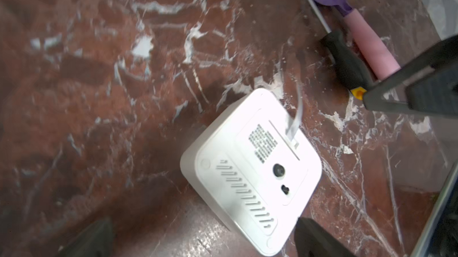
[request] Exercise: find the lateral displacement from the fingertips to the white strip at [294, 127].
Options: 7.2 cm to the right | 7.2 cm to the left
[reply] 7.2 cm to the right
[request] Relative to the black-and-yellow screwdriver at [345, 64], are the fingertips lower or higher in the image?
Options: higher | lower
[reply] lower
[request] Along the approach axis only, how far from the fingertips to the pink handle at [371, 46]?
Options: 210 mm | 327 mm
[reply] 210 mm
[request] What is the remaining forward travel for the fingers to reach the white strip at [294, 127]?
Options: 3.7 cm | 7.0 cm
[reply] 7.0 cm
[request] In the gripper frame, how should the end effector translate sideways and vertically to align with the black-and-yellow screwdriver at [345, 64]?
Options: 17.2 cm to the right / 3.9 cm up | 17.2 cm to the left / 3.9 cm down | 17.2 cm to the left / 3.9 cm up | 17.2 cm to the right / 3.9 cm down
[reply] 17.2 cm to the right / 3.9 cm up
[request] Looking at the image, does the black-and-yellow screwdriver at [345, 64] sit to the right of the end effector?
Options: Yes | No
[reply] Yes
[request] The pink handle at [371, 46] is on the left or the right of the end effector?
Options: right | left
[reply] right
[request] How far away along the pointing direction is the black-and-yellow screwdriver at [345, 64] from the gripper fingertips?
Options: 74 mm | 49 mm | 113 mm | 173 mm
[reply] 173 mm
